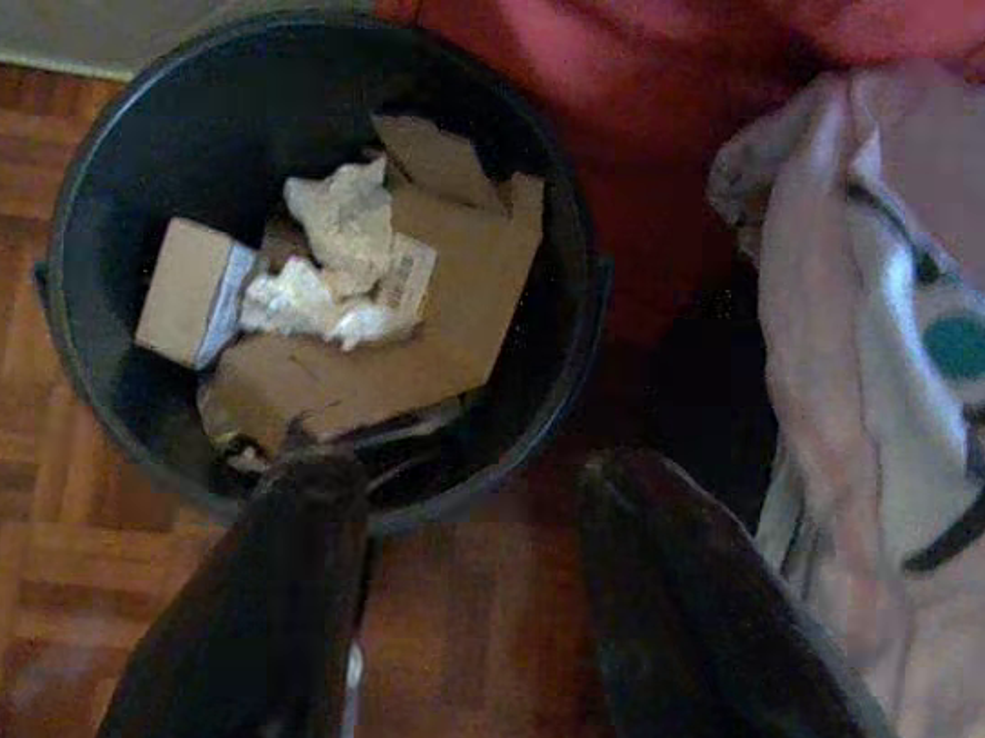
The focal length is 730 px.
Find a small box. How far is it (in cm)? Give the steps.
Pixel: (191, 292)
Endpoints: (177, 361), (216, 231)
Span in the image = √((216 - 177)² + (361 - 231)²) = 136 px
Real span ≈ 8.2 cm
Distance from the camera = focal length × real span / span in the image = 730 × 8.2 / 136 = 44.0 cm
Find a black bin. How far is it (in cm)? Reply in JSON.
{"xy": [117, 388], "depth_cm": 39.3}
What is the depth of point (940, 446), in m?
0.290
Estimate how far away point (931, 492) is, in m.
0.294
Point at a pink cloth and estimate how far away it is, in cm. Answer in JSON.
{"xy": [877, 417], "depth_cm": 30.8}
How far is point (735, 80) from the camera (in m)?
0.357
